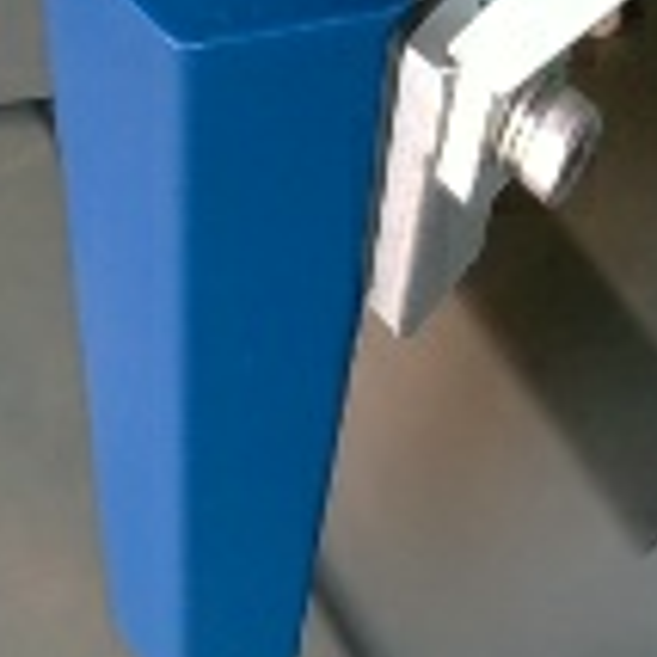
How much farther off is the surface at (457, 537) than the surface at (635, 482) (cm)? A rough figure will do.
The surface at (457, 537) is 7 centimetres farther back.
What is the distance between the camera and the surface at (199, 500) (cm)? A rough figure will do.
Depth: 16 centimetres.
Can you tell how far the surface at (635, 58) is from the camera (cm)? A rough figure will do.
About 31 centimetres.
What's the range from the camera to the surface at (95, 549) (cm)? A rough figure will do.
About 39 centimetres from the camera.
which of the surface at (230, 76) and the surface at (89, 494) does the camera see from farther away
It's the surface at (89, 494).
